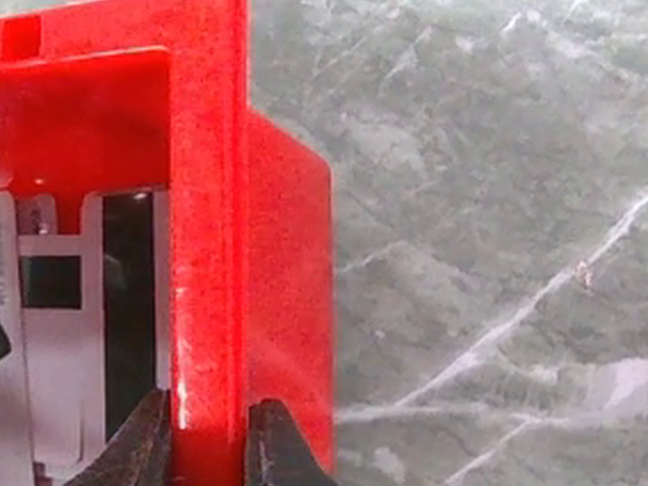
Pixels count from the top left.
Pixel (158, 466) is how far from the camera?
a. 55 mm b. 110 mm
b. 110 mm
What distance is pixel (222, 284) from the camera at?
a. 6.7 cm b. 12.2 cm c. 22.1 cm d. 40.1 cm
b. 12.2 cm
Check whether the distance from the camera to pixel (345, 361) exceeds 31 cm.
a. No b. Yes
a. No
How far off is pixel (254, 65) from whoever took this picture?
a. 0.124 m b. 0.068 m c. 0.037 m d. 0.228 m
d. 0.228 m
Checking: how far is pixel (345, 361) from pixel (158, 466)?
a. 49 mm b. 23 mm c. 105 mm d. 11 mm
c. 105 mm
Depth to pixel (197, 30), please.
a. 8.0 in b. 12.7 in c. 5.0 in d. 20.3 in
c. 5.0 in
